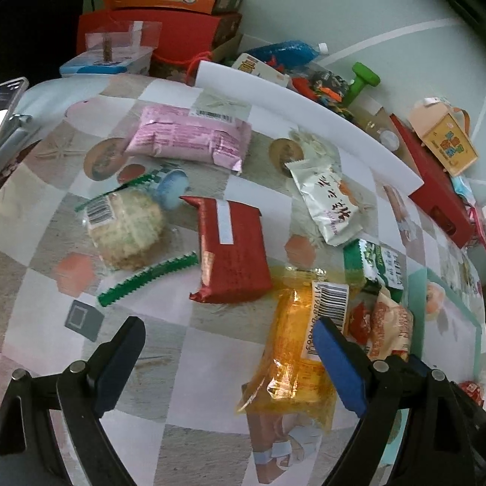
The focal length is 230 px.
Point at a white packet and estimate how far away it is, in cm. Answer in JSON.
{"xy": [330, 202], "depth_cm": 19.3}
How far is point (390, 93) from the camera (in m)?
0.368
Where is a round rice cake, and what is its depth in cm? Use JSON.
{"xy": [128, 227], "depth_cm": 12.9}
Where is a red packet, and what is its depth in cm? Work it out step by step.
Position in the image: (233, 251)
Opposite edges: (223, 200), (232, 303)
Size in pixels = √((232 - 223)² + (303 - 200)²) = 103 px
True size ≈ 6.7 cm
Distance from the camera = focal length · true size / size in pixels = 230 · 6.7 / 103 = 15.0 cm
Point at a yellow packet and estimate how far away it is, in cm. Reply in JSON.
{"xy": [296, 359], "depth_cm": 12.4}
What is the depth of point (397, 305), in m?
0.159
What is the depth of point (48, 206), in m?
0.134
